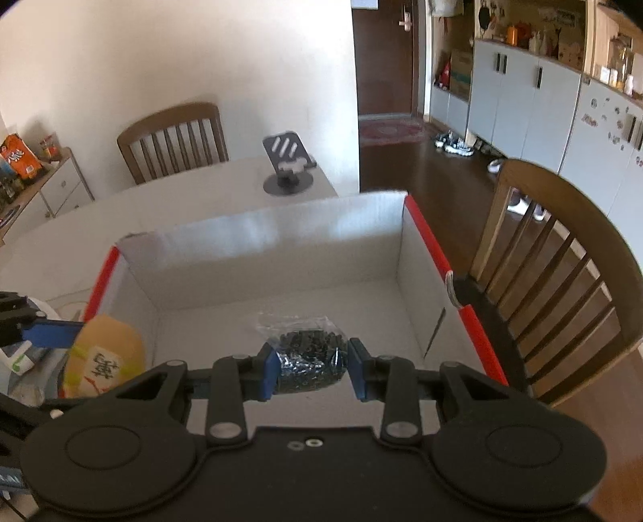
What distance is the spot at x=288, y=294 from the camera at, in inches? 12.4 in
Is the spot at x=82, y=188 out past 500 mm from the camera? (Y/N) Y
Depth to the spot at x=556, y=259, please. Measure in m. 0.445 m
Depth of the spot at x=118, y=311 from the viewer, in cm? 22.4 cm
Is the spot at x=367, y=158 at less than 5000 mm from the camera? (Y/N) Y
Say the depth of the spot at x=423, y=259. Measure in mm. 222 mm
